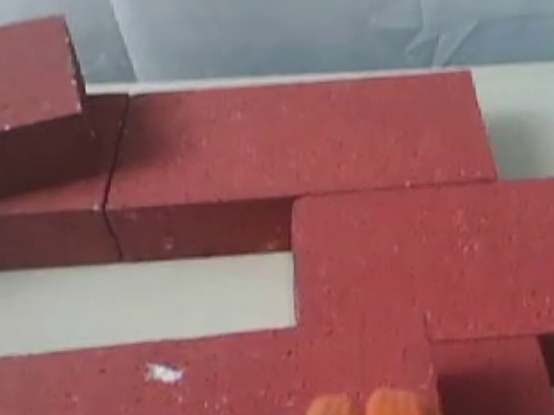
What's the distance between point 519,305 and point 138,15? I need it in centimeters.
43.1 centimetres
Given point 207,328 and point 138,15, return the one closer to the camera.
Point 207,328
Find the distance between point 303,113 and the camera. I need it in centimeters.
58.8 centimetres
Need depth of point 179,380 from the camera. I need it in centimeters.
38.0 centimetres
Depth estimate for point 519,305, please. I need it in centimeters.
44.8 centimetres
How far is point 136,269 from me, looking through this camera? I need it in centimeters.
56.9 centimetres
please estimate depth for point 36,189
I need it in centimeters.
55.6 centimetres
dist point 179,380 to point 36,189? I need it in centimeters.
22.1 centimetres
